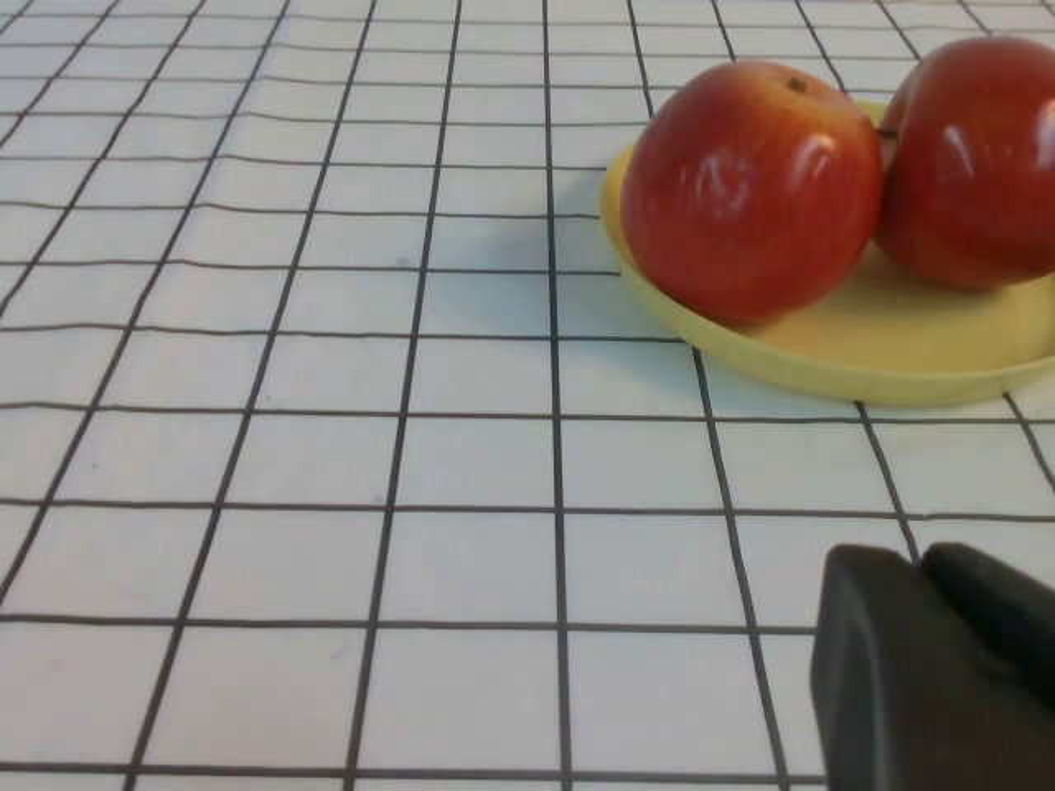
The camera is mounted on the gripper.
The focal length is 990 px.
Prompt: How wide must the gripper open to fit around the apple at pixel (750, 188)?
Response: Roughly 7.8 cm

